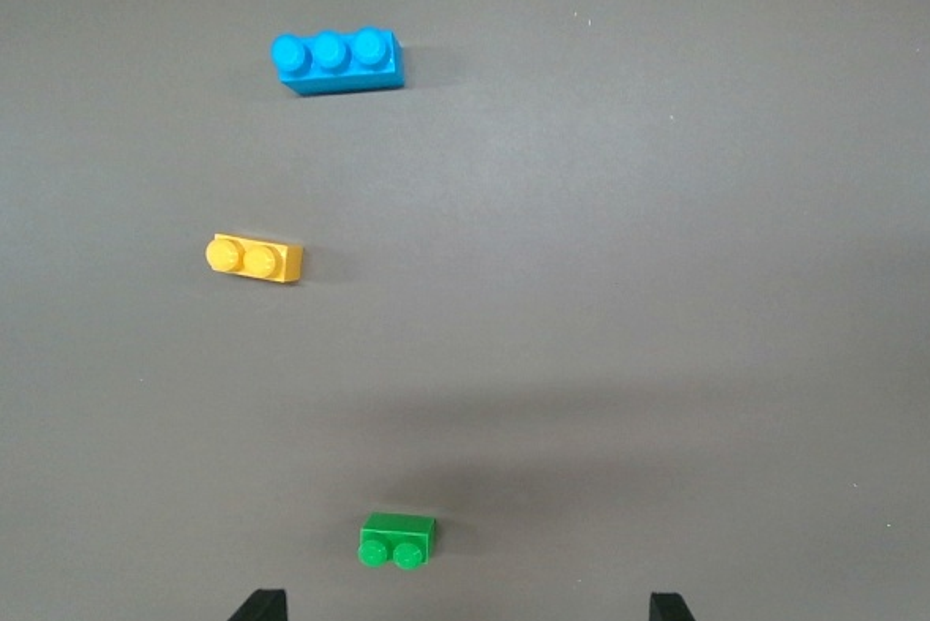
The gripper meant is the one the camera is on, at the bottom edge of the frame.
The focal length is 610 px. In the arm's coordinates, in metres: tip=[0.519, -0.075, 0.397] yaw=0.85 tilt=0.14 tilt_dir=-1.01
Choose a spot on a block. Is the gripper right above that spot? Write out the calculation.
Block: pixel (327, 62)
Spot straight below the gripper: (516, 345)
Gap right in the picture ≈ -0.142 m
Gap up in the picture ≈ 0.231 m
Picture right, in the arm's axes = (cos(yaw), sin(yaw)) = (cos(0.85), sin(0.85)) = (0.660, 0.751)
Picture up, in the arm's axes = (-sin(yaw), cos(yaw)) = (-0.751, 0.660)
Move = gap right × picture right + gap up × picture up = -0.142 × (0.660, 0.751) + 0.231 × (-0.751, 0.660) = (-0.267, 0.046) m
Target = tip + move = (0.519, -0.075) + (-0.267, 0.046) = (0.252, -0.029) m
Length of the move = √((-0.267)² + 0.046²) = 0.271 m
Lined up (within 0.02 m)? 0.271 ≥ 0.02, so no
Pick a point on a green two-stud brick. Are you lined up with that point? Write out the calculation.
Green two-stud brick: pixel (401, 539)
Spot straight below the gripper: (516, 345)
Gap right in the picture ≈ -0.104 m
Gap up in the picture ≈ -0.169 m
Picture right, in the arm's axes = (cos(yaw), sin(yaw)) = (cos(0.85), sin(0.85)) = (0.660, 0.751)
Picture up, in the arm's axes = (-sin(yaw), cos(yaw)) = (-0.751, 0.660)
Move = gap right × picture right + gap up × picture up = -0.104 × (0.660, 0.751) + (-0.169) × (-0.751, 0.660) = (0.058, -0.190) m
Target = tip + move = (0.519, -0.075) + (0.058, -0.190) = (0.577, -0.265) m
Length of the move = √(0.058² + (-0.190)²) = 0.199 m
Lined up (within 0.02 m)? 0.199 ≥ 0.02, so no
